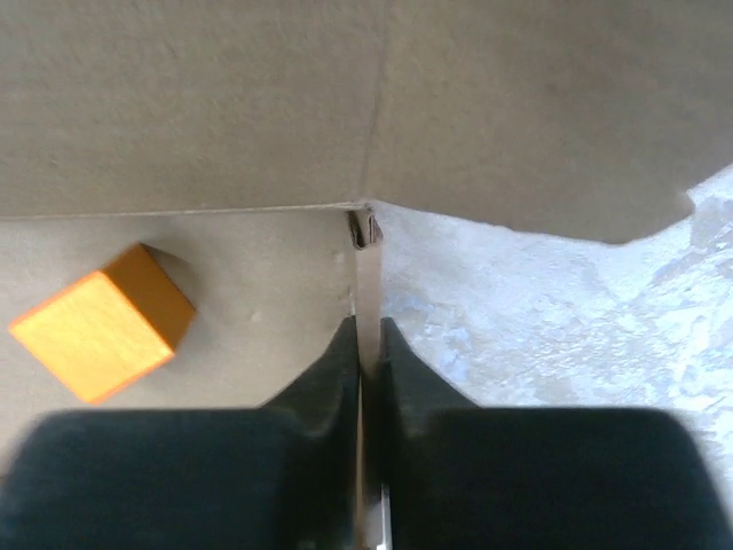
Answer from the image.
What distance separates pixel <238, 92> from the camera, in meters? 0.129 m, roughly.
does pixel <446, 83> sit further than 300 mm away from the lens No
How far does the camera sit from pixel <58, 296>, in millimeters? The camera is 111 mm from pixel <58, 296>.
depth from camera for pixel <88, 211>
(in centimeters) Looks like 13.5 cm.
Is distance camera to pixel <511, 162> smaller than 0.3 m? Yes
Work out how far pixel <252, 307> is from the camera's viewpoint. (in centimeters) Looks like 15.1 cm.
